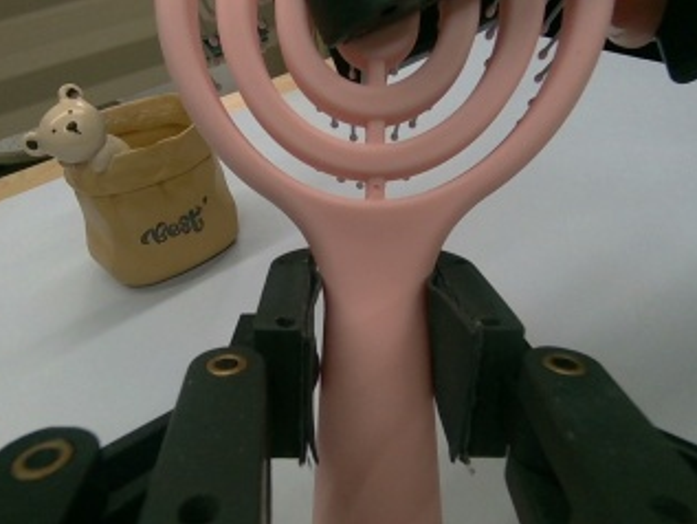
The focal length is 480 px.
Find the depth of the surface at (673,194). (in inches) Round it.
around 11 in
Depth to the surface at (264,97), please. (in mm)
around 81 mm
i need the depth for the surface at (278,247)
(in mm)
around 275 mm
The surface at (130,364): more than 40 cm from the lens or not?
nope
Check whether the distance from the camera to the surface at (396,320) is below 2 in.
nope
